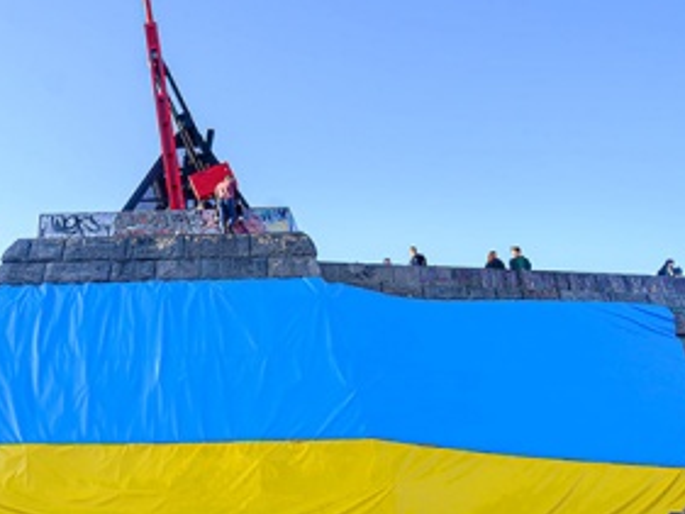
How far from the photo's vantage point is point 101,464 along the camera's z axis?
12.1 m

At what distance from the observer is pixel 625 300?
15769mm

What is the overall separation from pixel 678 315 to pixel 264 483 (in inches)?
322

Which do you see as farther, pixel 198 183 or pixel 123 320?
pixel 198 183

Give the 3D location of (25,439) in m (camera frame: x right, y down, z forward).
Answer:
(-4.68, 2.70, 12.10)

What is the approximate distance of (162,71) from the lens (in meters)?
21.1

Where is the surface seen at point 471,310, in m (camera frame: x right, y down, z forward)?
(2.15, 0.93, 14.88)

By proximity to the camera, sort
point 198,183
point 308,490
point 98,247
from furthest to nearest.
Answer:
1. point 198,183
2. point 98,247
3. point 308,490

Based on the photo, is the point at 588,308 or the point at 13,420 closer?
the point at 13,420

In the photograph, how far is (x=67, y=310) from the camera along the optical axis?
13525 millimetres

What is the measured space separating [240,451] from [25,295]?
451 centimetres

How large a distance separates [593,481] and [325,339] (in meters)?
4.52

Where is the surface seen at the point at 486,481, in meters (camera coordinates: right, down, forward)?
(2.07, 3.30, 12.70)

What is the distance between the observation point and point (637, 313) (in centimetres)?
1557

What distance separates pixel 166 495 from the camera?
11.9 metres

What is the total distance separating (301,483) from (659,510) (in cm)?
541

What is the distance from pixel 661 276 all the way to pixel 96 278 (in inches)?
397

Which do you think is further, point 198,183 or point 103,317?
point 198,183

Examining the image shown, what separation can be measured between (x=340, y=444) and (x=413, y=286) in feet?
12.1

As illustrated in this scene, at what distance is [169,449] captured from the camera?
12266 mm

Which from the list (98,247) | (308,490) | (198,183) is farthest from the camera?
(198,183)

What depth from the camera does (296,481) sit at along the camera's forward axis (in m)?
12.2

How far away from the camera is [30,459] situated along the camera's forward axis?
1191cm
